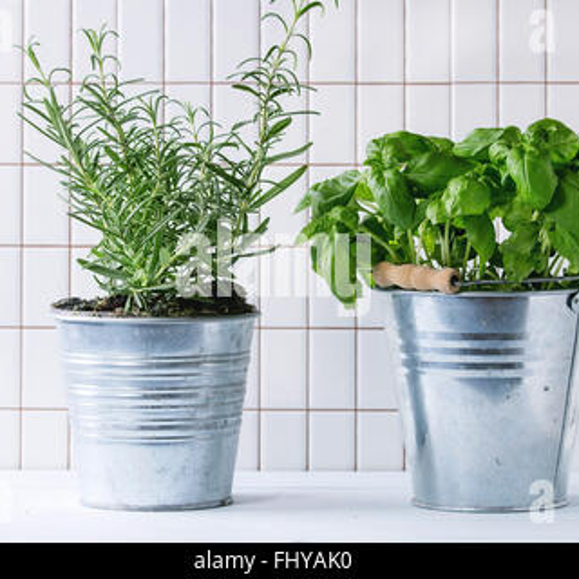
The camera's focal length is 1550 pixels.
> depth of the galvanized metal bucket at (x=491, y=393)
41.1 in.
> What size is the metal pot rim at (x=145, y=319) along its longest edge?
5.6 in.
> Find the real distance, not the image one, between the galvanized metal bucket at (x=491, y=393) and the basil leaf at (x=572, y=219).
5.2 in.
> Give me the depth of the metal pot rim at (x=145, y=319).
41.3 in.
